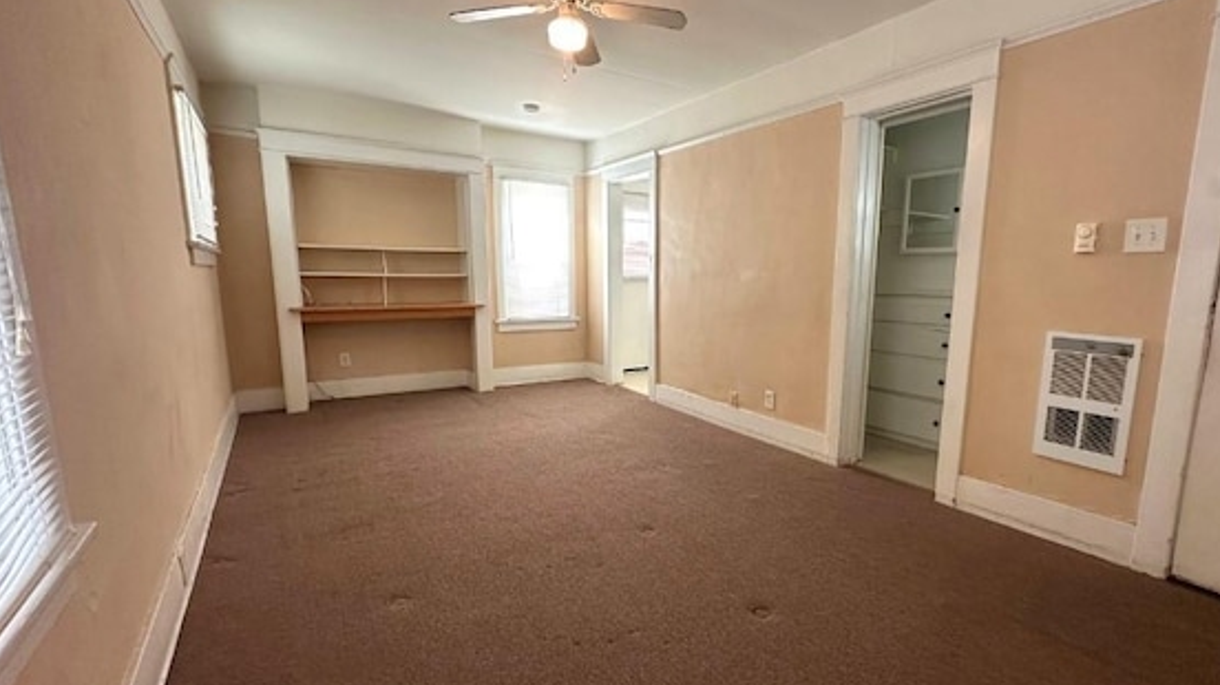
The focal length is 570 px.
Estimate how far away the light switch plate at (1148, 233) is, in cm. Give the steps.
Endpoints: (1123, 235), (1167, 235)
Real span ≈ 16.3 cm
Apparent span = 1167 − 1123 = 44 px
Depth = focal length × real span / apparent span = 570 × 16.3 / 44 = 211.2 cm
